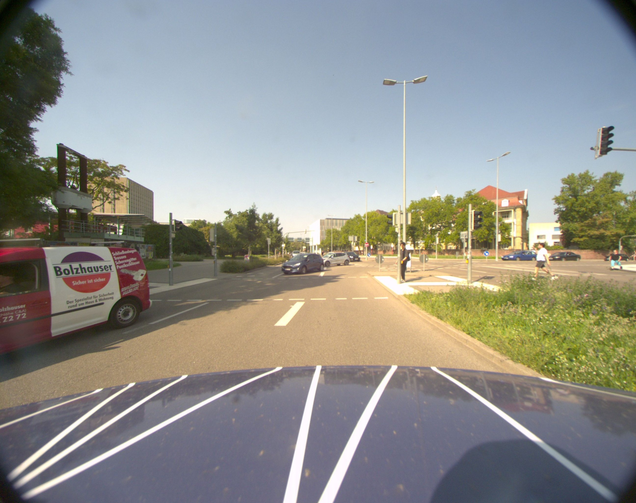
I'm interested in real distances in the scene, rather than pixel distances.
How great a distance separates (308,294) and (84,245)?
17.1 m

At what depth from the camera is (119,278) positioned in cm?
480

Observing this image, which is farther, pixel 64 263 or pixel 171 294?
pixel 171 294

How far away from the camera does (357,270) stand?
18838mm

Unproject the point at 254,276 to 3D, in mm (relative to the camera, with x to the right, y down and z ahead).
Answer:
(-4618, 1597, 15896)

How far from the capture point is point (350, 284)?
10959 millimetres

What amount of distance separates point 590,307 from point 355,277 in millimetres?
10242

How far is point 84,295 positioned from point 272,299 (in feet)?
15.8

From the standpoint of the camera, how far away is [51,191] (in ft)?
36.2

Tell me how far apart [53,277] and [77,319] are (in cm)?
81

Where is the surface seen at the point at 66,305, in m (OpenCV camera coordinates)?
(-4.34, 0.89, 3.84)

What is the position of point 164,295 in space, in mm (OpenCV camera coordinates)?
(-6347, 1700, 9169)

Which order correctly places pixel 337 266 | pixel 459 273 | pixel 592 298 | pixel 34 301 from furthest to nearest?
pixel 337 266, pixel 459 273, pixel 592 298, pixel 34 301

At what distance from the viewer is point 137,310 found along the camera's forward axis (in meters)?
5.11

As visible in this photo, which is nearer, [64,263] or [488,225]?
[64,263]

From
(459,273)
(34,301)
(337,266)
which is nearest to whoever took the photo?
(34,301)

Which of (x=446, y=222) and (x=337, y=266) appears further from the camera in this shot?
(x=446, y=222)

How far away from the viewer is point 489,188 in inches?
2970

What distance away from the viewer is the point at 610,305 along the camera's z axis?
13.6 feet

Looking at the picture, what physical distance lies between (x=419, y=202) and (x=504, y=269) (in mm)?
62180

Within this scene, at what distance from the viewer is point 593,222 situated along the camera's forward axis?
5274 cm

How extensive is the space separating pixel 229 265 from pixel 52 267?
13974mm

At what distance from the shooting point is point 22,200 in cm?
1025
